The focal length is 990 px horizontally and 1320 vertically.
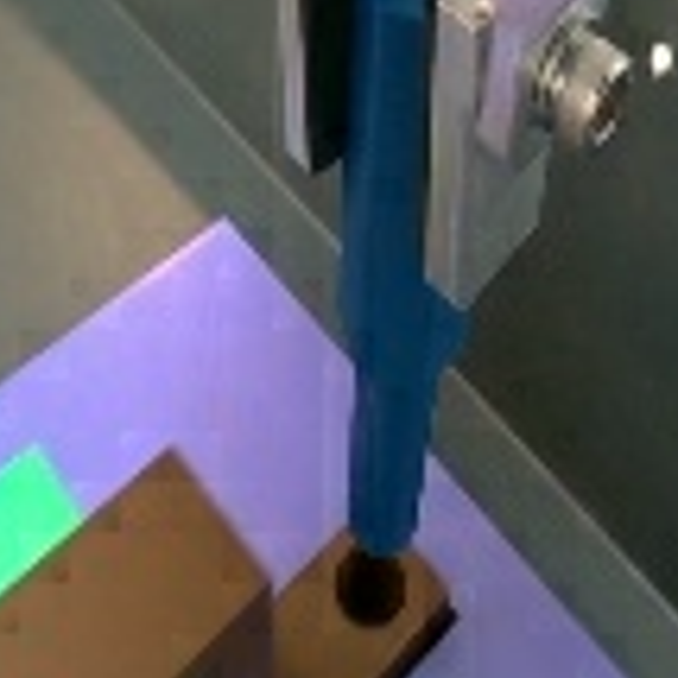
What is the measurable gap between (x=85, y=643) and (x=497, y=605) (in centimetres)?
13.1

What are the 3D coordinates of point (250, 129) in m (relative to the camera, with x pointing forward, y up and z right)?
(0.428, 0.067, -0.038)

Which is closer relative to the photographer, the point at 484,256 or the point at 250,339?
the point at 484,256

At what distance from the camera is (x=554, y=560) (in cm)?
33.4

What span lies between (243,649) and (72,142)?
0.942 feet

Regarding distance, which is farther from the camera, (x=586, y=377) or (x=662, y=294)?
(x=586, y=377)

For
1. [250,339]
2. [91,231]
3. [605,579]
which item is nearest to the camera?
[250,339]

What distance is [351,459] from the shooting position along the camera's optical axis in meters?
0.204

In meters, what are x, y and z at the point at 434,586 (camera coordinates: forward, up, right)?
(0.255, -0.048, 0.025)

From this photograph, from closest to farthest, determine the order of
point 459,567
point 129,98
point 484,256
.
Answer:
point 484,256 → point 459,567 → point 129,98

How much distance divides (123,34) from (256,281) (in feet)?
0.617

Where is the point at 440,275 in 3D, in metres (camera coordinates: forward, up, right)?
(0.144, 0.007, 0.015)

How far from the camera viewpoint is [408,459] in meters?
0.195

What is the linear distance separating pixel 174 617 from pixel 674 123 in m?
0.197

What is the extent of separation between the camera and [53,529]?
0.679 ft

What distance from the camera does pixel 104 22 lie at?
471 millimetres

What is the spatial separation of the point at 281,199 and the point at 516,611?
19.5 cm

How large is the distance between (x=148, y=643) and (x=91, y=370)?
0.141 metres

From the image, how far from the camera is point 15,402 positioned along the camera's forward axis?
291 mm

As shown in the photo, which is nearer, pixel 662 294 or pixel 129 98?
pixel 662 294

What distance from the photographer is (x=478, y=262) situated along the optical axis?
0.145 metres

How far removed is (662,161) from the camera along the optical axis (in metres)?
0.299

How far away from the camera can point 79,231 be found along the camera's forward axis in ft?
1.317
